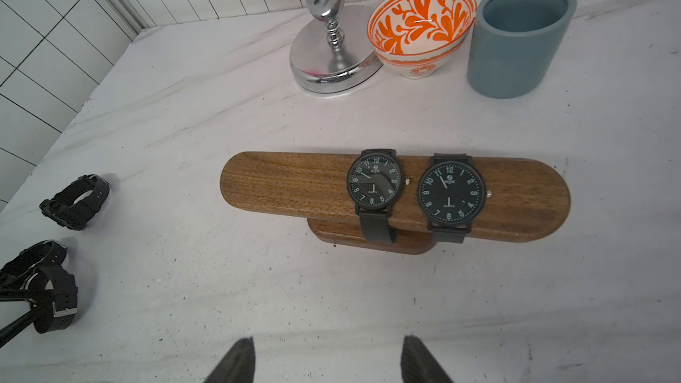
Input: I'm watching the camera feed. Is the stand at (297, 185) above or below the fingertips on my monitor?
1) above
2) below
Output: 1
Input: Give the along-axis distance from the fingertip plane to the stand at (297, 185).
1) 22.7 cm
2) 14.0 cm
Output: 2
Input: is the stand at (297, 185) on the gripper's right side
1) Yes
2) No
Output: 2
